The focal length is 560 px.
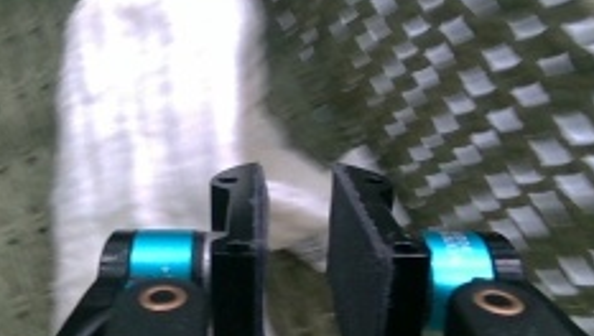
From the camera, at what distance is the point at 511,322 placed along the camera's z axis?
0.224 feet

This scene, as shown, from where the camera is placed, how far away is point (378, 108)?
0.186m

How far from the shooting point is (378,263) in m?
0.080

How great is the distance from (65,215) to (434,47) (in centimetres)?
12.8

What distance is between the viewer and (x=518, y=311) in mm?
70

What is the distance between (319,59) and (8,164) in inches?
4.77

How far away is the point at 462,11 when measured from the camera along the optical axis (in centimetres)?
13.6

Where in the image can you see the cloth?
(149, 98)

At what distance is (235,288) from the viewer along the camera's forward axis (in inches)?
3.07

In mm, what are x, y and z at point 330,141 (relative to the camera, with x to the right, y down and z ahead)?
(12, -10, 214)

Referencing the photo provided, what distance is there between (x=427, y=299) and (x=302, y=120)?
143 mm

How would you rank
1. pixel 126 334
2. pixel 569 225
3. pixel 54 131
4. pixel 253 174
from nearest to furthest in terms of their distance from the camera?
pixel 126 334, pixel 253 174, pixel 569 225, pixel 54 131

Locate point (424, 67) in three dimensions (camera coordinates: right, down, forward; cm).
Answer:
(3.5, -2.8, 15.8)

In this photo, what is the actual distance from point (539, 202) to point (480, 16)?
46mm

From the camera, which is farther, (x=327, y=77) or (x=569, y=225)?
(x=327, y=77)

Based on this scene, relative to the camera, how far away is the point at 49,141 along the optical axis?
0.648 feet

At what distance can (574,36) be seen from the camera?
11.2 cm

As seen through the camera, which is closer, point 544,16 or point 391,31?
point 544,16
